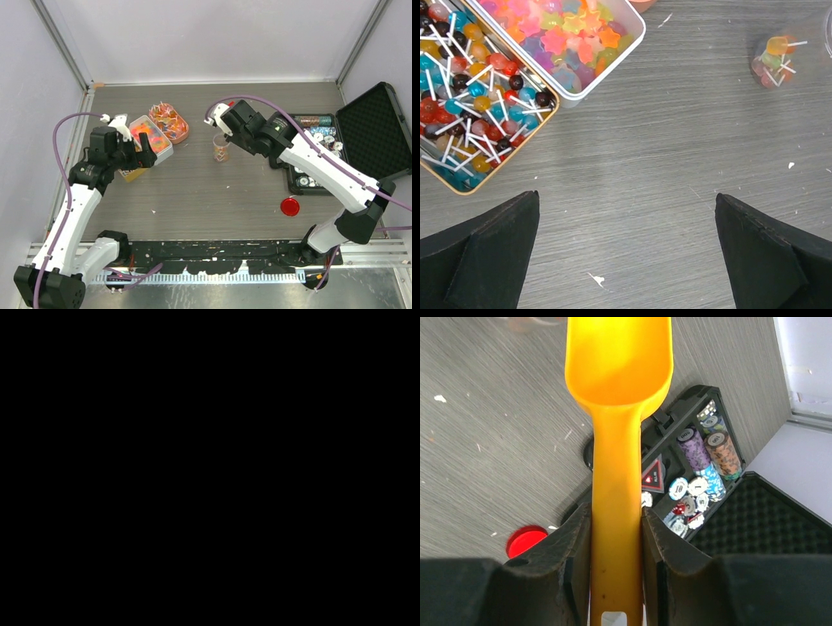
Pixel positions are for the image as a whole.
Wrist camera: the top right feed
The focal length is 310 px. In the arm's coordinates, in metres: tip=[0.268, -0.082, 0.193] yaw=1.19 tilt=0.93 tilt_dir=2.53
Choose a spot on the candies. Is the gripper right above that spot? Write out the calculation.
Candies: at (435, 80)
Going straight down, the gripper lands at: (578, 181)
Error right in the image ≈ -0.127 m
Error up in the image ≈ 0.091 m
Image right, in the arm's axes = (cos(yaw), sin(yaw)) = (cos(1.19), sin(1.19)) = (0.372, 0.928)
Image up, in the arm's axes = (-sin(yaw), cos(yaw)) = (-0.928, 0.372)
Move = error right × image right + error up × image up = -0.127 × (0.372, 0.928) + 0.091 × (-0.928, 0.372) = (-0.132, -0.084) m
Target = tip + move = (0.268, -0.082) + (-0.132, -0.084) = (0.136, -0.166) m
Distance to move = √((-0.132)² + (-0.084)²) = 0.156 m
Lined up (within 0.02 m)? 0.156 ≥ 0.02, so no
